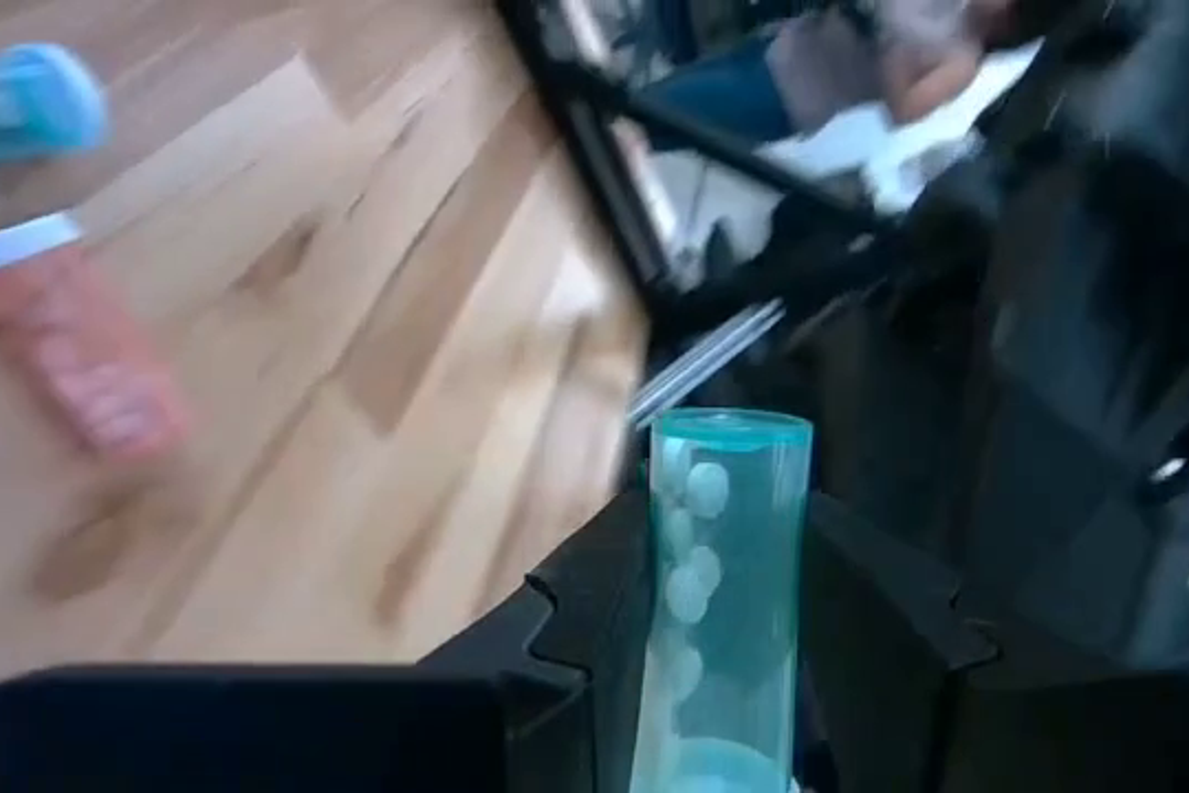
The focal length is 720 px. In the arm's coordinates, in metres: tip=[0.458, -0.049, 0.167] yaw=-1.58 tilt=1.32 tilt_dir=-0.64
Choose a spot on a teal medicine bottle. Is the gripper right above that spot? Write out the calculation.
Teal medicine bottle: at (714, 578)
Spot straight below the gripper: (16, 639)
Error right in the image ≈ -0.013 m (measured in the arm's xy plane; from this camera angle, the point appears right of the landing spot)
Error up in the image ≈ -0.012 m (measured in the arm's xy plane; from this camera angle, the point appears above the landing spot)
Image right, in the arm's axes = (cos(yaw), sin(yaw)) = (cos(-1.58), sin(-1.58)) = (-0.009, -1.000)
Image up, in the arm's axes = (-sin(yaw), cos(yaw)) = (1.000, -0.009)
Move = error right × image right + error up × image up = -0.013 × (-0.009, -1.000) + (-0.012) × (1.000, -0.009) = (-0.012, 0.013) m
Goal = tip + move = (0.458, -0.049) + (-0.012, 0.013) = (0.446, -0.036) m
Length of the move = √((-0.012)² + 0.013²) = 0.018 m
Lined up (within 0.02 m)? 0.018 < 0.02, so yes
